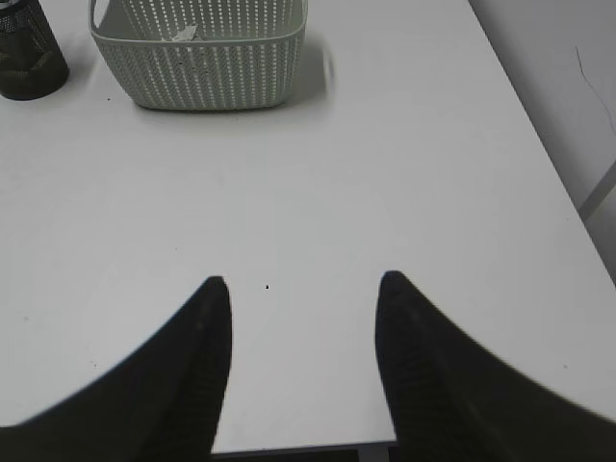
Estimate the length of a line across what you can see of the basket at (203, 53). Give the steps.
Actual size ~ 18.4 cm
Edges: (102, 55), (300, 55)
Size in the image = 300 - 102 = 198 px
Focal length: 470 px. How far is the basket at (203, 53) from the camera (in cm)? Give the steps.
Depth = focal length * actual size / size in the image = 470 * 18.4 / 198 = 43.7 cm
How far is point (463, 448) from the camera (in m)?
0.065
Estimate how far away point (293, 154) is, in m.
0.459
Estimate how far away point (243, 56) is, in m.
0.433
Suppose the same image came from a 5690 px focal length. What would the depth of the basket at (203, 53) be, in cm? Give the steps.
Depth = focal length * actual size / size in the image = 5690 * 18.4 / 198 = 528.8 cm
